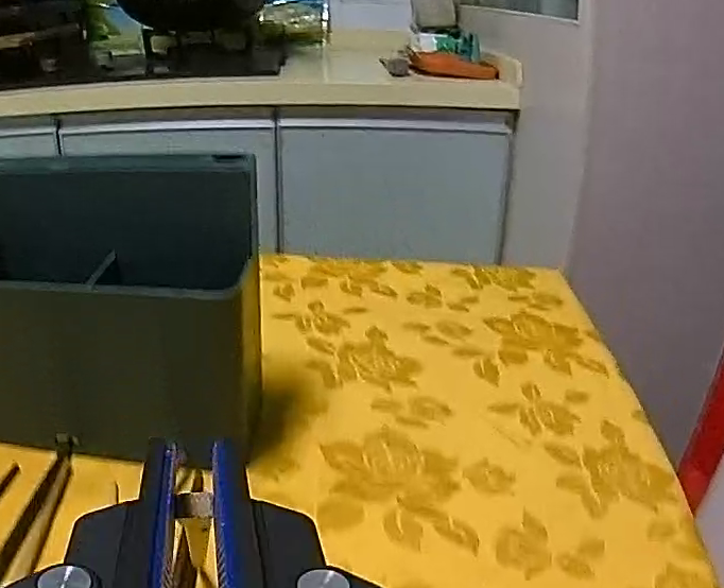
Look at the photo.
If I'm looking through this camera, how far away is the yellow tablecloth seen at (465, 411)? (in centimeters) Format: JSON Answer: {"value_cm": 42.4}
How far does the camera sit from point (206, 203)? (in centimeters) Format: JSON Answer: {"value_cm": 32.8}
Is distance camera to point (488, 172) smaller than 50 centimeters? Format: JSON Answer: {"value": false}
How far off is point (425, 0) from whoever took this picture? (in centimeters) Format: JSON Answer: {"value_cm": 135.5}
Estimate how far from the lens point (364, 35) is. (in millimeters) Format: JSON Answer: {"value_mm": 1479}
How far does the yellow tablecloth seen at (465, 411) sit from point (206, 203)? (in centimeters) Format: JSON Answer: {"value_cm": 21.5}
